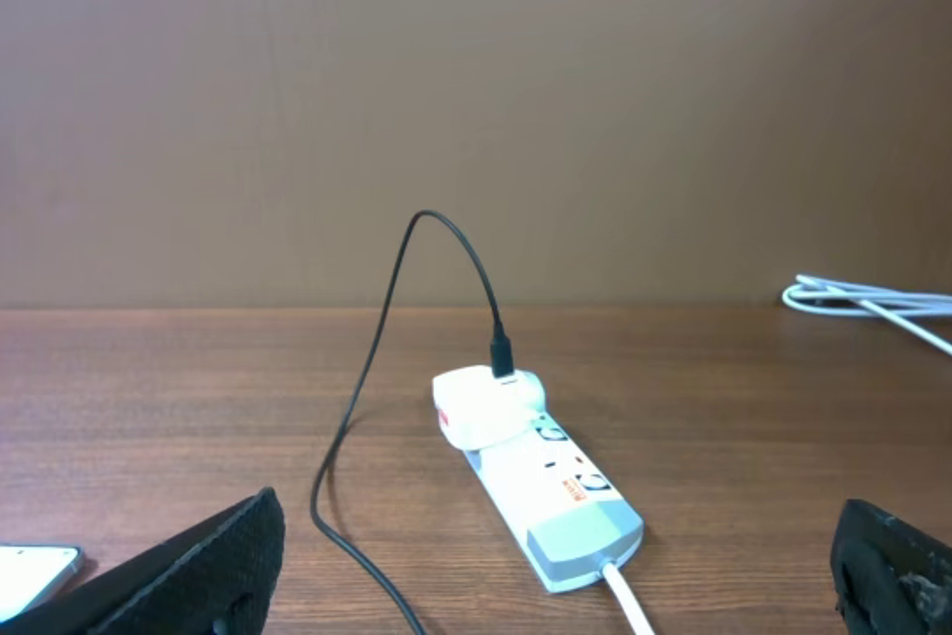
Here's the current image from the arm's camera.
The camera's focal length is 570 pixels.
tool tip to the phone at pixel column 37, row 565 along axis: 14.9 centimeters
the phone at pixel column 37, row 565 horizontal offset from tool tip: left by 28.2 centimeters
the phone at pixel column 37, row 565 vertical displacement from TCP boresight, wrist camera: down by 17.9 centimeters
